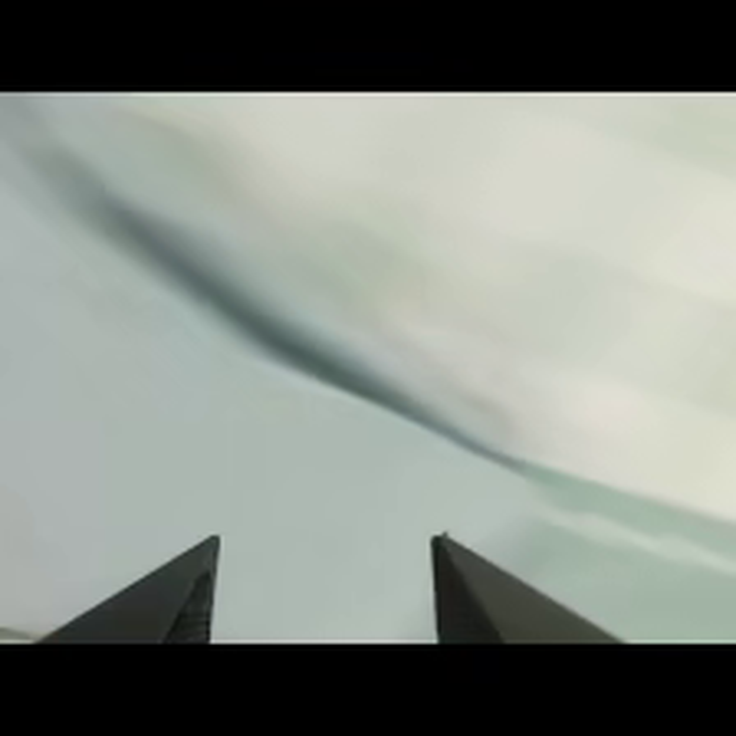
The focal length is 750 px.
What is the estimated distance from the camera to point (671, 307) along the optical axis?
0.918 feet

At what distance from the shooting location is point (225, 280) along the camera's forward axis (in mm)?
300

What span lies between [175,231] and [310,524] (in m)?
0.13

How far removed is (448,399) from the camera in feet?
0.99

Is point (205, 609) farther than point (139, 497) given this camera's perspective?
No

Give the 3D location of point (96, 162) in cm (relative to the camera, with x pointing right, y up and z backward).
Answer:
(-8.7, 9.7, -29.6)

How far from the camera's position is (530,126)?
0.27 m

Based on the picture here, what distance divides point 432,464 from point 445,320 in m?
0.06

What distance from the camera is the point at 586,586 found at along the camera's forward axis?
0.32m

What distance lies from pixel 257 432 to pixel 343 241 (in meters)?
0.09

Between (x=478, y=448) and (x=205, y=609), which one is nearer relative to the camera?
(x=205, y=609)

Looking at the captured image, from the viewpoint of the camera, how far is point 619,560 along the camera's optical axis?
314mm

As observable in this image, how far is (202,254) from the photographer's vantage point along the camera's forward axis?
0.30m

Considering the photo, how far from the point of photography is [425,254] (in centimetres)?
28.6

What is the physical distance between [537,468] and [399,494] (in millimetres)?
57

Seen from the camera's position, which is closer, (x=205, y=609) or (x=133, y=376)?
(x=205, y=609)

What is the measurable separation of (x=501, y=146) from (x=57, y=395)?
20.4 centimetres

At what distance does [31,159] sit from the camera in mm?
299

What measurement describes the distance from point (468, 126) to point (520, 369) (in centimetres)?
9.3

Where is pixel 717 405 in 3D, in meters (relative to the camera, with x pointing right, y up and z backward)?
(0.153, 0.001, -0.289)

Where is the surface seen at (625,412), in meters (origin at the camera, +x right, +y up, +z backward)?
(0.120, -0.001, -0.294)
